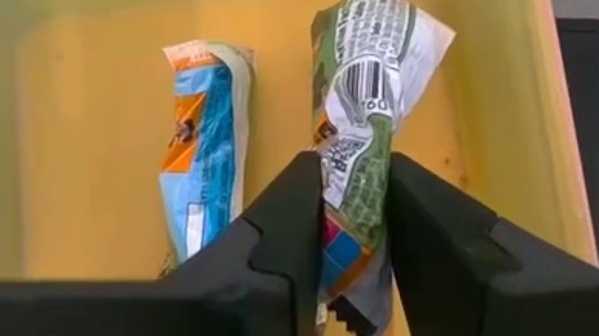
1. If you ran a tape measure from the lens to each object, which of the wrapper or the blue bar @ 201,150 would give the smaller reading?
the wrapper
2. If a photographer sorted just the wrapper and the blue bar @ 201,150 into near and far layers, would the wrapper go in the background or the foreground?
the foreground
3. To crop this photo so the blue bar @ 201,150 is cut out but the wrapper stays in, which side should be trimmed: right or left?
left
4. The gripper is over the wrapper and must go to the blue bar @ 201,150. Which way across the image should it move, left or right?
left
